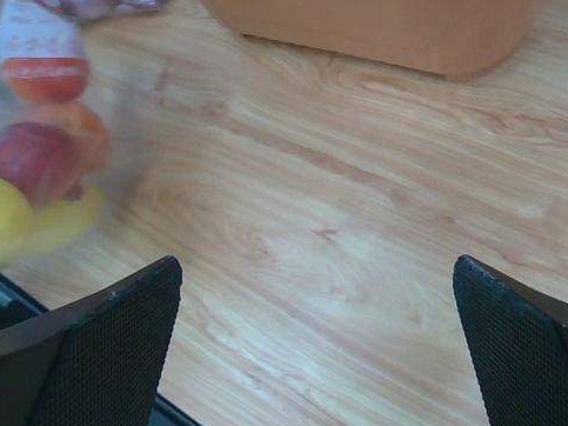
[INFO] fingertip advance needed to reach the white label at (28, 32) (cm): 26.0
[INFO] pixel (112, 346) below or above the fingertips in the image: below
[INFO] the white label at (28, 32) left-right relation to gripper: left
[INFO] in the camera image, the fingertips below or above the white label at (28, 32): below
